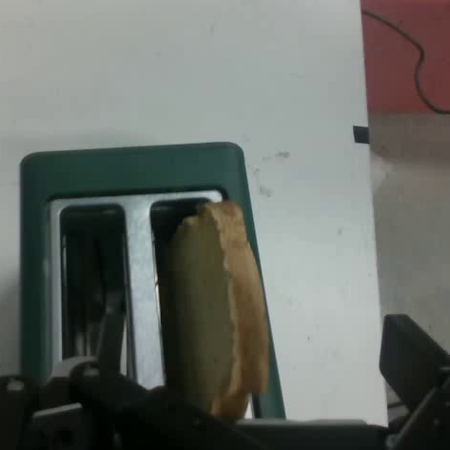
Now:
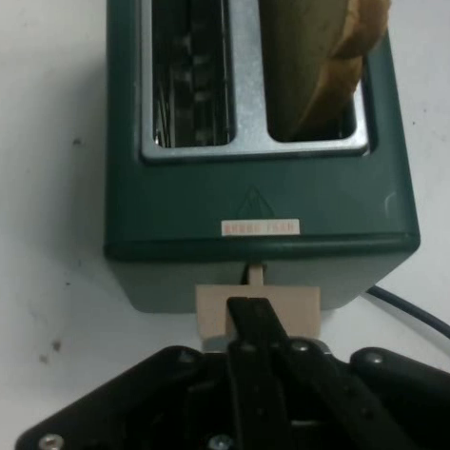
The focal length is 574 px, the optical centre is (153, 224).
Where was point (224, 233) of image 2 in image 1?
out of view
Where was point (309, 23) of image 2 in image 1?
[203, 346]
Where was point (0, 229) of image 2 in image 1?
out of view
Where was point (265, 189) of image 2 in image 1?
out of view
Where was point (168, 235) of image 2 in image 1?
out of view
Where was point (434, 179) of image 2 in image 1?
[329, 394]
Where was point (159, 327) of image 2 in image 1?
out of view
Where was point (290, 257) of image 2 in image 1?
out of view
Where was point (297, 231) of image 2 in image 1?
out of view
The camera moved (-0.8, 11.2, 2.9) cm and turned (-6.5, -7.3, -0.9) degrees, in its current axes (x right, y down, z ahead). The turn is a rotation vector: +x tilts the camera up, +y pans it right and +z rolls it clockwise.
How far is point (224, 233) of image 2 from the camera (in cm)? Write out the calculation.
Same point in image 1: out of view, so can't triangulate
Estimated depth ≈ 23.5 cm
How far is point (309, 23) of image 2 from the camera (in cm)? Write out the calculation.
Same point in image 1: (203, 346)
Lens distortion: small
Corrected for the turn = (203, 346) rotated by (6.5, 7.3, 0.9) degrees = (275, 282)
Parallax in y = 282 - 23 = 259 px
Pixels from centre = 282 - 224 = 58 px
Depth = (focal length · move down - pixels from centre · move ahead) / parallax = (574 · 11.2 - 58 · 2.9) / 259 = (6428.8 - 168.2) / 259 = 6260.6 / 259 = 24.2 cm
